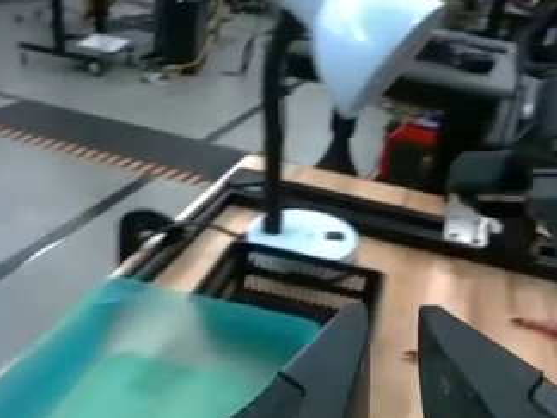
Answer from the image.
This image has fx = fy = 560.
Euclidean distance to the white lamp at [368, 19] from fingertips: 40 cm
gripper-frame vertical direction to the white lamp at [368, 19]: up
